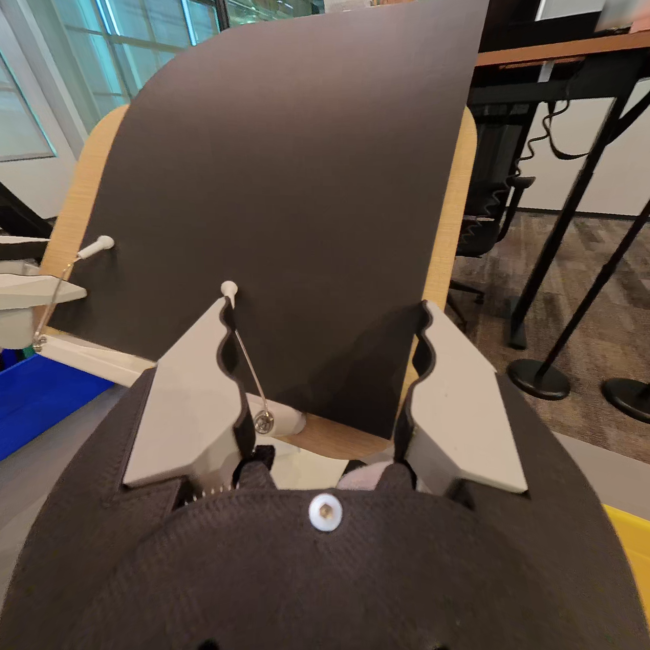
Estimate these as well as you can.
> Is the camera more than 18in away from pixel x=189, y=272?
no
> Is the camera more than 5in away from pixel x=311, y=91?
yes
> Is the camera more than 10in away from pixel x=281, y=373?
no
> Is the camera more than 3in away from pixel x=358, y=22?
yes
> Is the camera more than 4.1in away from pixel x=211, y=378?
no
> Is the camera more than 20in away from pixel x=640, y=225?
yes
